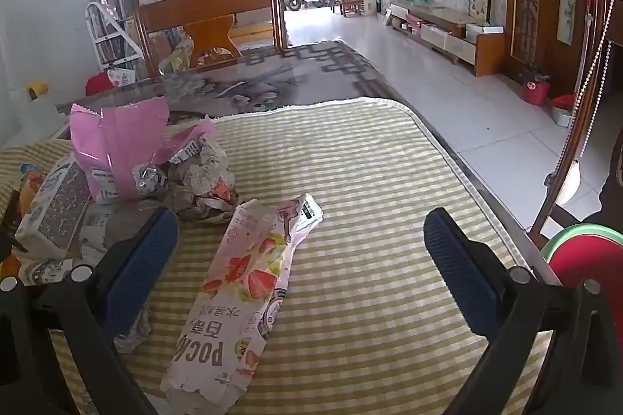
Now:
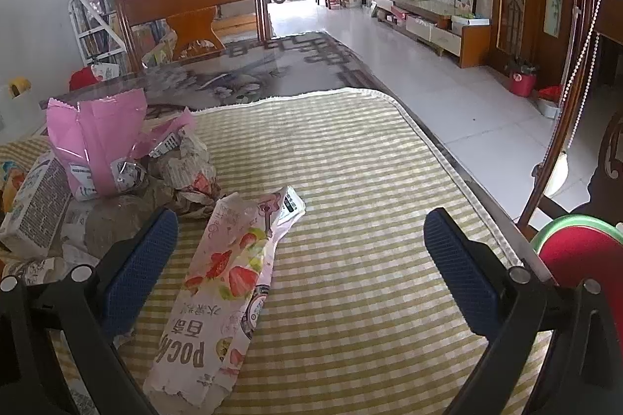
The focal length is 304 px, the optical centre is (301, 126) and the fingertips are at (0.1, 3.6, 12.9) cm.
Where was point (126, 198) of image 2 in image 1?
[147, 203]
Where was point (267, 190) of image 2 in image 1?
[285, 197]
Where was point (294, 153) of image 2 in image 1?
[312, 161]
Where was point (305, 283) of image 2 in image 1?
[321, 287]
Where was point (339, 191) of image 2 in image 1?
[355, 199]
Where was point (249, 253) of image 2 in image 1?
[269, 257]
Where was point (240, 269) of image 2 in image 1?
[259, 272]
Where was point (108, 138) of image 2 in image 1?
[130, 144]
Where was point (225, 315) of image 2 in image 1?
[244, 316]
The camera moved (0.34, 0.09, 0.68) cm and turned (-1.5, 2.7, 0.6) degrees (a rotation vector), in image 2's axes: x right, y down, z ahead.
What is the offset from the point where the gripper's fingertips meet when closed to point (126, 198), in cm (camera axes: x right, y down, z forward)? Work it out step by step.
Match in image 1: (147, 203)
Lens distortion: too large to triangulate
Depth by eye: about 19.4 cm
Right of the camera: about -13.0 cm
Down from the camera: about 5.4 cm
Offset = (right, down, depth) - fingertips = (-13.0, 5.4, 19.4) - (0.1, 3.6, 12.9) = (-13.1, 1.8, 6.5) cm
Would the fingertips close on that exact spot? no
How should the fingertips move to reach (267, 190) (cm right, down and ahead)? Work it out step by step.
Match in image 1: (285, 197)
Lens distortion: small
Without the rotation = (285, 197) rotated by (1.5, -2.7, -0.6) degrees = (271, 189)
Disparity in x = 271 - 267 = 4 px, too small to triangulate
Depth by eye: about 28.0 cm
Right of the camera = (x - centre x) * depth / focal length = (267 - 301) * 28.0 / 304 = -3.1 cm
Down from the camera = (y - centre y) * depth / focal length = (190 - 126) * 28.0 / 304 = 5.9 cm
Offset = (right, down, depth) - fingertips = (-3.1, 5.9, 28.0) - (0.1, 3.6, 12.9) = (-3.2, 2.3, 15.1) cm
Would the fingertips close on that exact spot? no
